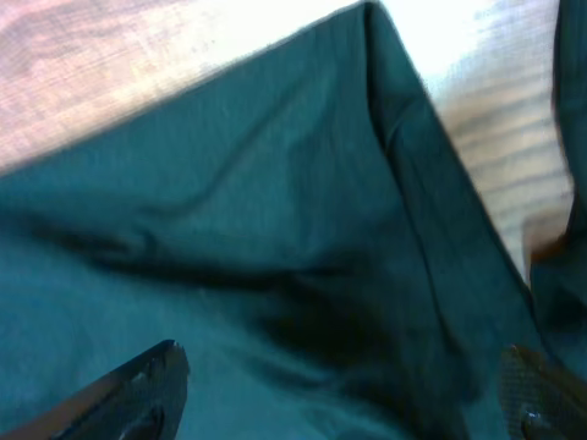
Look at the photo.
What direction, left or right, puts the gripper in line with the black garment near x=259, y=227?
I'd say left.

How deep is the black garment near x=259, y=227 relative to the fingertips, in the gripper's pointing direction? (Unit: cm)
The black garment near x=259, y=227: 10.2 centimetres.

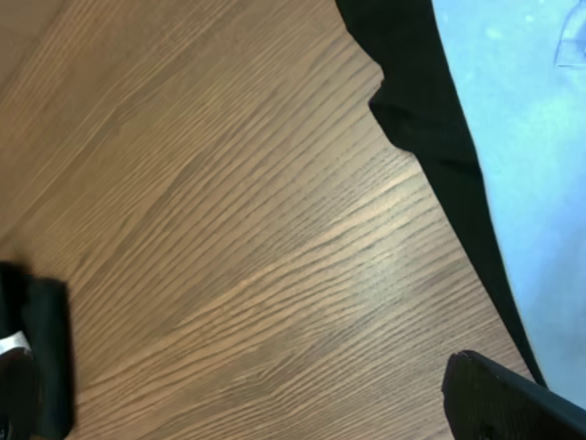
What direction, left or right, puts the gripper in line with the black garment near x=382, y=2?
I'd say right.

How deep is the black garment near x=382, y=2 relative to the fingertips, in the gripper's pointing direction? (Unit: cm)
The black garment near x=382, y=2: 27.2 centimetres.

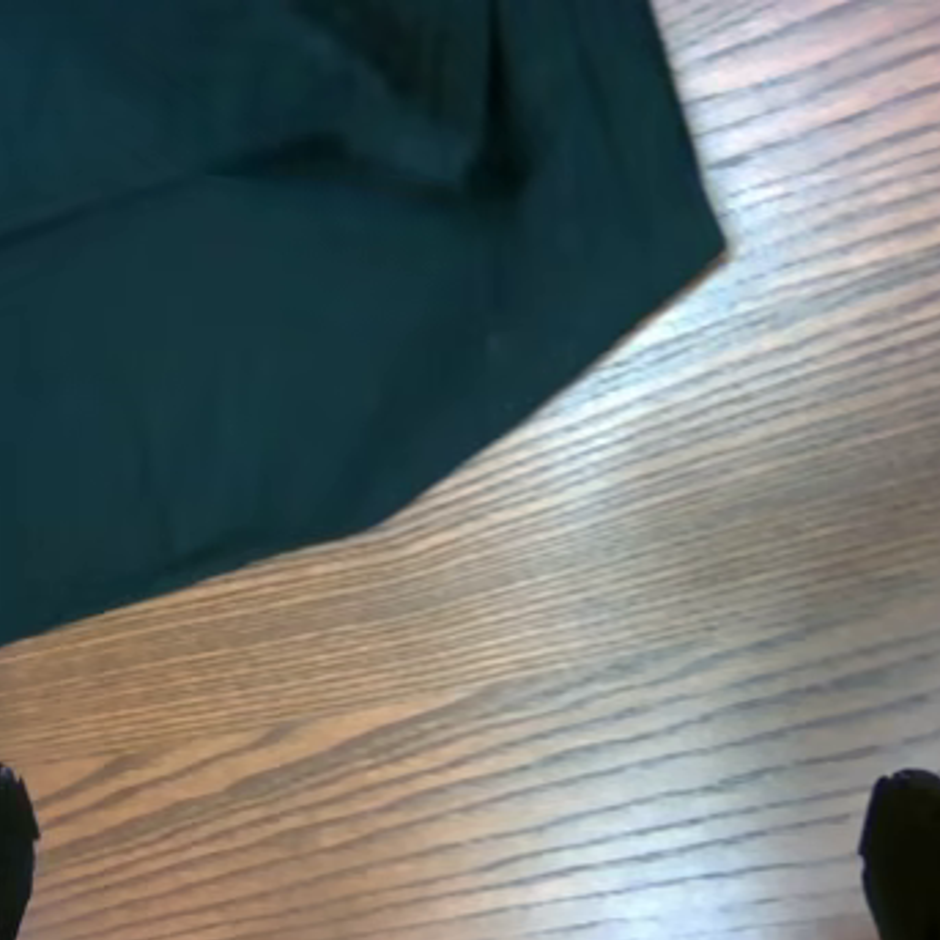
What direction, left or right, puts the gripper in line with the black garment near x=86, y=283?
I'd say left.

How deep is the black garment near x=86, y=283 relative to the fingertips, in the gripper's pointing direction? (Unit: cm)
The black garment near x=86, y=283: 24.6 centimetres.

